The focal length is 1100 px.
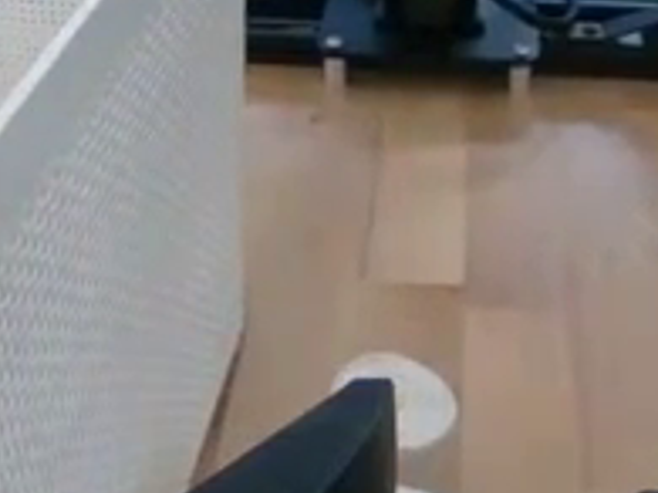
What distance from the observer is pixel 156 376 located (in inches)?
13.95

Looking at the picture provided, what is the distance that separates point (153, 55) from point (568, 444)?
22.9 centimetres

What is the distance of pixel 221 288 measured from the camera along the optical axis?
1.401ft

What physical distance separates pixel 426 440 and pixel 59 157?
0.166 metres

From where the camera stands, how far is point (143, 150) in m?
0.297

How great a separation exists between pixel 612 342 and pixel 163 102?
24.5 cm

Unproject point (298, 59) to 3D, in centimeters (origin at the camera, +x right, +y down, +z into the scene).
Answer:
(-1.6, -11.1, 65.7)

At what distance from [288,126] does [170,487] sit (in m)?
0.259

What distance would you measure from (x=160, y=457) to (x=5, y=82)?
5.86 inches

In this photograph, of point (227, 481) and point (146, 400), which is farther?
point (146, 400)

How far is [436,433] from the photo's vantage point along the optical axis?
1.172ft

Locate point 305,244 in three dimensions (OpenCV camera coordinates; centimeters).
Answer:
(-0.9, -0.1, 52.5)

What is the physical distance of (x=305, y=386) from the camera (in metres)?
0.452

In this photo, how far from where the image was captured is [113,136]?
271mm

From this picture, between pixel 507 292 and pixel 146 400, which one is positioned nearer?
pixel 146 400

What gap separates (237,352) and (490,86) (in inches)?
10.04

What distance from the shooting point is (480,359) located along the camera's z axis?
1.512ft

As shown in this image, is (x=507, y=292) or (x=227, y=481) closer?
(x=227, y=481)

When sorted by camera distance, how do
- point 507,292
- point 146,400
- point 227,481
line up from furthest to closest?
point 507,292
point 146,400
point 227,481

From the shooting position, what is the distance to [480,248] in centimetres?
52.0

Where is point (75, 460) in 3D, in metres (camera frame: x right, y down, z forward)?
(-0.063, 0.055, 0.288)

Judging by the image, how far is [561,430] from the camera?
426 millimetres

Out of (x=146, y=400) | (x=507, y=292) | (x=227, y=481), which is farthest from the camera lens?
(x=507, y=292)
